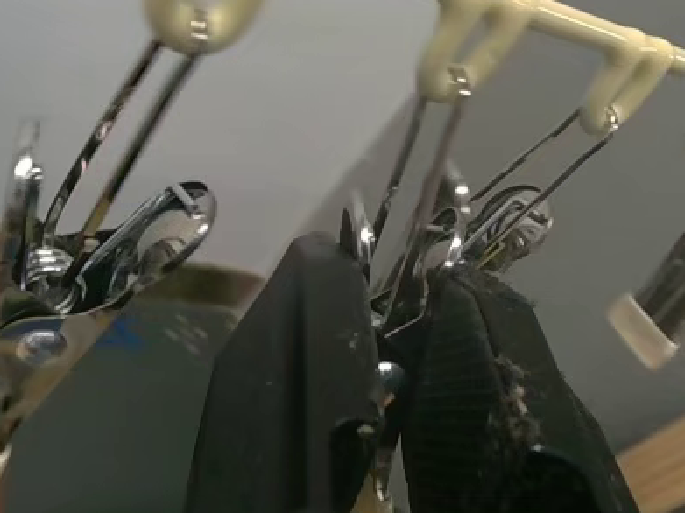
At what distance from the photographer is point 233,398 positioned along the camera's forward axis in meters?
0.070

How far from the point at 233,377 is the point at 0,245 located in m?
0.050

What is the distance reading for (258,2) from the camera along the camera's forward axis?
0.350 ft

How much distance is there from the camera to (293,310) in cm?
7.5

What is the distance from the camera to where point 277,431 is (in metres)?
0.063

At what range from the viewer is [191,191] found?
0.116 m

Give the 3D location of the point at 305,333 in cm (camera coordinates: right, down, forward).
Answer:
(-0.4, 0.8, 7.1)

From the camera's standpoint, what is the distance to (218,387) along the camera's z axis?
0.073m

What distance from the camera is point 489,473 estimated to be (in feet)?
0.221

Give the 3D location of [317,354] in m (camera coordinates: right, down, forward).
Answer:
(-0.003, 0.010, 0.069)

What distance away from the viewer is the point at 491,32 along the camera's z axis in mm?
113

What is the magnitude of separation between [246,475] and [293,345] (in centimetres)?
1.4

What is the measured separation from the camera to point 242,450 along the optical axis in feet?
0.212

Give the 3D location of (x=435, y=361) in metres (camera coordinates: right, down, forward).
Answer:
(0.011, 0.012, 0.083)
